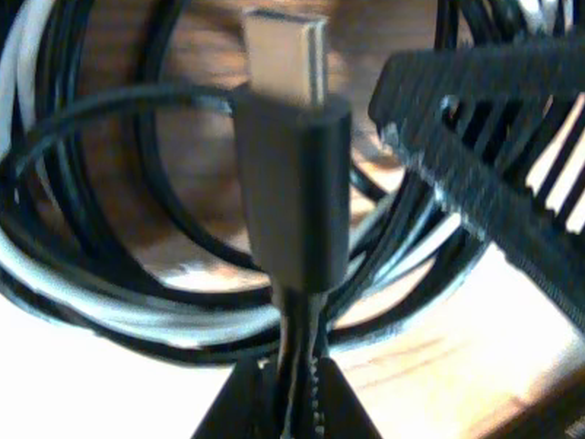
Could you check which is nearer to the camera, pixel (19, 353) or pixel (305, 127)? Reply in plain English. Weighing pixel (19, 353) against pixel (305, 127) for camera distance, the nearer is pixel (305, 127).
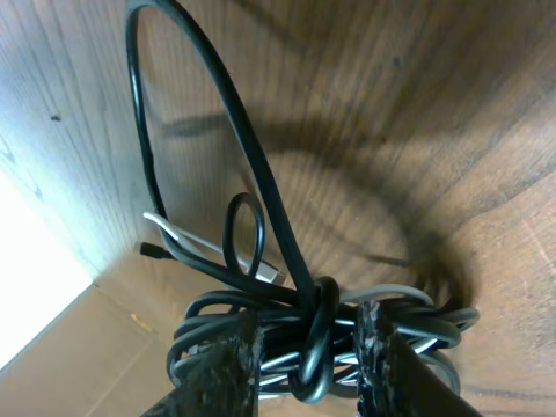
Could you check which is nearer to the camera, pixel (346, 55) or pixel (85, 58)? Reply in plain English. Weighing pixel (346, 55) against pixel (85, 58) for camera distance, the nearer is pixel (346, 55).
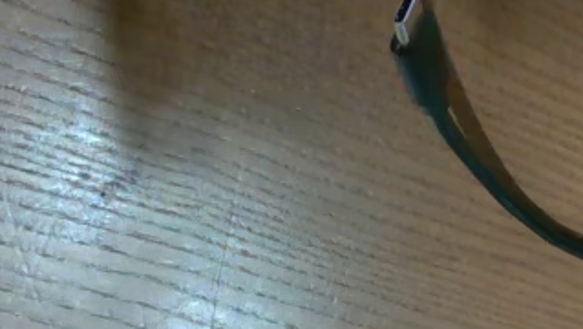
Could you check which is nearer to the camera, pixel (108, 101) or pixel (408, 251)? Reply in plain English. Weighing pixel (108, 101) against pixel (408, 251) for camera distance, the nearer is pixel (108, 101).
